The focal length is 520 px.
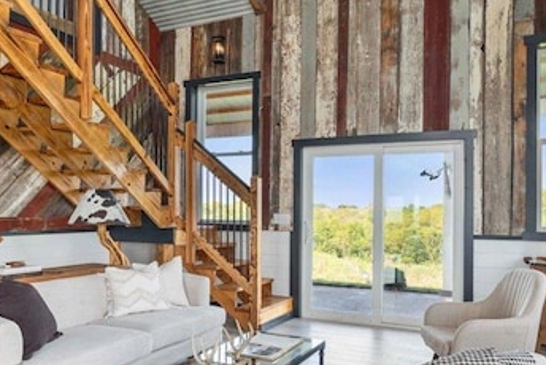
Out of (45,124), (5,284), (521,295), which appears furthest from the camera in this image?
(45,124)

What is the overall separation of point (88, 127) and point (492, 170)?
4.00 meters

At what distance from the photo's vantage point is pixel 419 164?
5778mm

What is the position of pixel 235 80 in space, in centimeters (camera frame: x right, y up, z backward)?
(-48, 130, -665)

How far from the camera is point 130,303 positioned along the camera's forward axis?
3.91 metres

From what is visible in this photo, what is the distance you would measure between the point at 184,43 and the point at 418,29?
301cm

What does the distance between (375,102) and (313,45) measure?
1.04 metres

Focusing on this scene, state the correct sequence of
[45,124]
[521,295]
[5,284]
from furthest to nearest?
[45,124]
[521,295]
[5,284]

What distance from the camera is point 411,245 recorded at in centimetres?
576

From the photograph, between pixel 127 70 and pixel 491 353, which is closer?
pixel 491 353

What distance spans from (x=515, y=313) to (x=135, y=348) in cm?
255

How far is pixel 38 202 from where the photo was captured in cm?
564

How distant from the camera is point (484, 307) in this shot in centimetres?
387

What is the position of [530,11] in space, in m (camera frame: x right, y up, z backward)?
(2.60, 1.72, -5.42)

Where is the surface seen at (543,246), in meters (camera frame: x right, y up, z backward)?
(2.69, -0.65, -5.20)

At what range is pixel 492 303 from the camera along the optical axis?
381 cm

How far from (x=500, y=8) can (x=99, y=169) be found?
14.5 ft

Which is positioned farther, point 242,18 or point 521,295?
point 242,18

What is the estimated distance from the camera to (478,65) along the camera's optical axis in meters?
5.55

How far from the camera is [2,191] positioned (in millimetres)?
5213

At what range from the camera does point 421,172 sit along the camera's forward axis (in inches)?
227

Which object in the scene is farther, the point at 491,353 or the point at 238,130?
the point at 238,130

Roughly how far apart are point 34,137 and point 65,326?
234 cm
